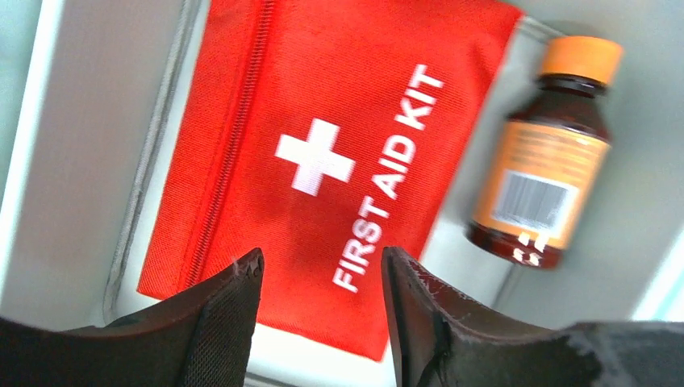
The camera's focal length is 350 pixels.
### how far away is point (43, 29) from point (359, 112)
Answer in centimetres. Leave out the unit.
10.7

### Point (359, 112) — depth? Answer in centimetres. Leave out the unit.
15.4

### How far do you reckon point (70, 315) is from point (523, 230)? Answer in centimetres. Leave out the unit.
20.3

